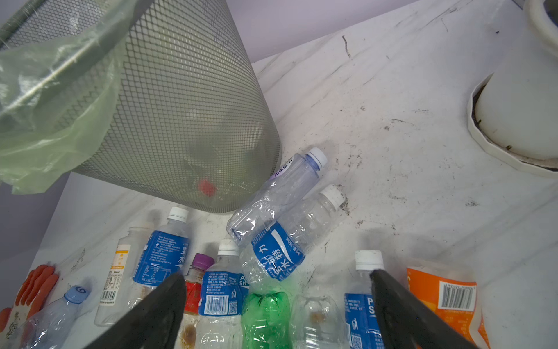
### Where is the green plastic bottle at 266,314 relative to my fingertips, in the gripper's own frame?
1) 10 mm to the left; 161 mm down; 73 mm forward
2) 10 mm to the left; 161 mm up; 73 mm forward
1)

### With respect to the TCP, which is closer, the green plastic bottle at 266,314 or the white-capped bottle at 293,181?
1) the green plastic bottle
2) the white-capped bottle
1)

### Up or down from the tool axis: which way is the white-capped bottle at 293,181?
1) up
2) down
2)

